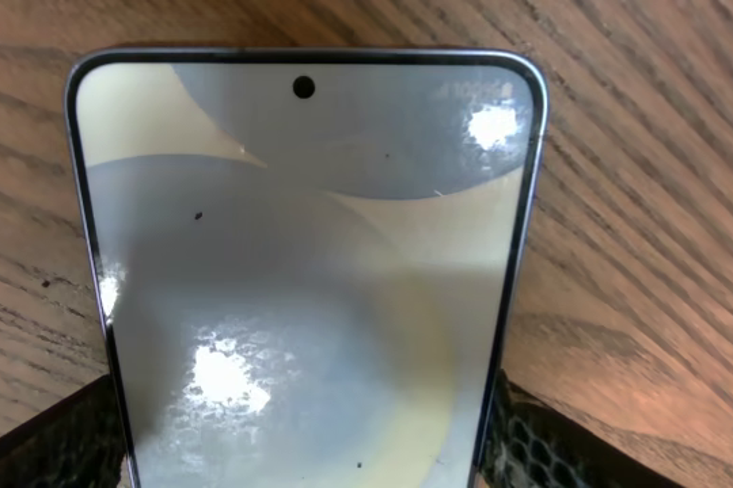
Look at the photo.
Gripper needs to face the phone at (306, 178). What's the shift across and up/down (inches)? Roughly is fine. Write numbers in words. Left by zero inches, then up by two inches.
